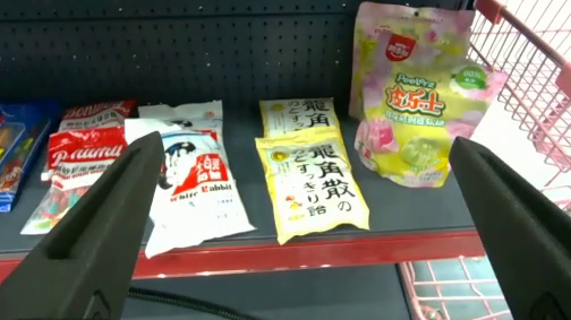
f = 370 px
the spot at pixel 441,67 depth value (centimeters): 46.3
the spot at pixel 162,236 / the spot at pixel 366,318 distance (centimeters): 49.9
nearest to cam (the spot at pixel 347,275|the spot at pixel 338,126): spot at pixel 338,126
